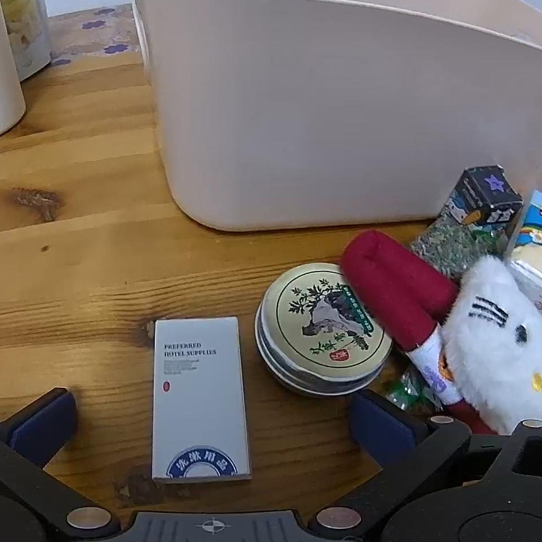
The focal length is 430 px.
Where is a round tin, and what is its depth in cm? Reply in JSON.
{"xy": [321, 345], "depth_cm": 14.2}
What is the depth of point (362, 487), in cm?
6.9
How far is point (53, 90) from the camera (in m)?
0.300
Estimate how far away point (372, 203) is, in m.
0.183
